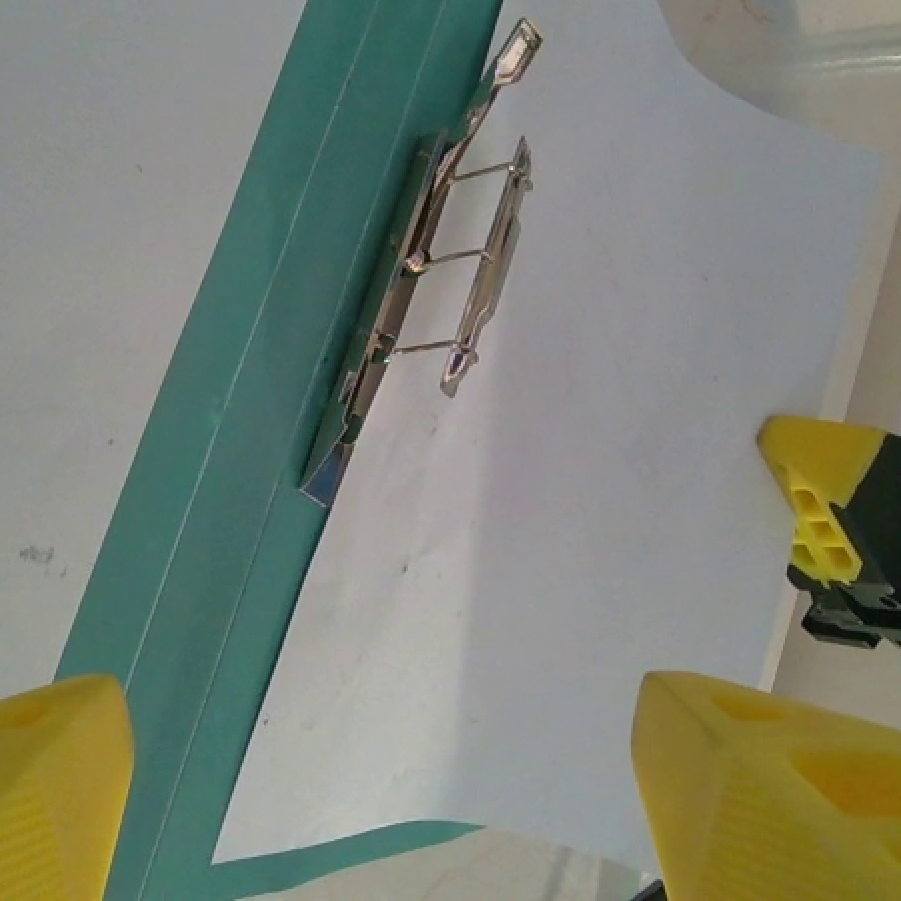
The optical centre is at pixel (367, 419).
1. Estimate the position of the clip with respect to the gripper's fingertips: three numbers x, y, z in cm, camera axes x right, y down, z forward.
0.9, -7.5, 10.4
